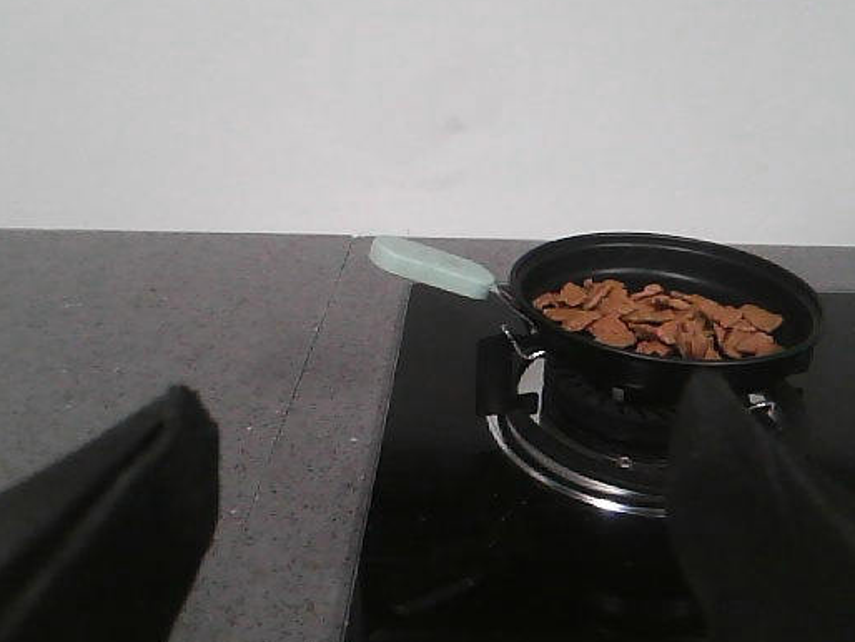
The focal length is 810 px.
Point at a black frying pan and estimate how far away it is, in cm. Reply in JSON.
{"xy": [731, 275], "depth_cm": 49.5}
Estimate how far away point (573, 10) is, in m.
0.646
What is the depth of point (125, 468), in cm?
8.6
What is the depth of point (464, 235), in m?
0.736
